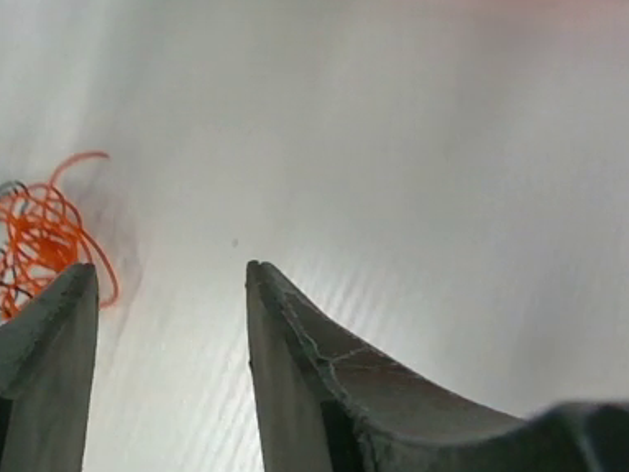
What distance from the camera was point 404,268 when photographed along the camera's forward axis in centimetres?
26.2

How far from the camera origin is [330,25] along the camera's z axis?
0.281m

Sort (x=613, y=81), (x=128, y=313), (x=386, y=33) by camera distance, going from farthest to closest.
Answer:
(x=128, y=313), (x=386, y=33), (x=613, y=81)

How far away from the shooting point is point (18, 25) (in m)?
0.336

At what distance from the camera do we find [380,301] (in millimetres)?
263

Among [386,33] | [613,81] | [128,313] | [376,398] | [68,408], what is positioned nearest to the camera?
[376,398]

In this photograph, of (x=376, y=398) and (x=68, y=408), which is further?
(x=68, y=408)

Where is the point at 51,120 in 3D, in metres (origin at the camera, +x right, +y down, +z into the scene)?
(-0.126, -0.055, 0.322)

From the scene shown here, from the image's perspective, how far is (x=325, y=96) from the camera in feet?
0.915

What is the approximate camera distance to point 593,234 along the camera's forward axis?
0.803ft

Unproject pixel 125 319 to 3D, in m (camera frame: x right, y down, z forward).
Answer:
(-0.081, 0.036, 0.296)

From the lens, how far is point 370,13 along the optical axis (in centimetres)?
27.7

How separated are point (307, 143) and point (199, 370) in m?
0.099

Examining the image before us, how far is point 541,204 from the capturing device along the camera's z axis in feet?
0.822

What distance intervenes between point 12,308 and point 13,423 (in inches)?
10.52

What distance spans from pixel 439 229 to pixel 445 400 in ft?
0.590

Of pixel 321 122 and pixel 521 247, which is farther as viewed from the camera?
pixel 321 122

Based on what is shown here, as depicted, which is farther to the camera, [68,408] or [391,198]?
[391,198]

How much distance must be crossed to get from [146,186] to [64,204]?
4.3 centimetres

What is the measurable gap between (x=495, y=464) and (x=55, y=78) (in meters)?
0.323

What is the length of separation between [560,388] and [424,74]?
114 mm

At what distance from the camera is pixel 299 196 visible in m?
0.277

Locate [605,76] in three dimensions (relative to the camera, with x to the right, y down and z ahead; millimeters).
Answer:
(92, -52, 249)
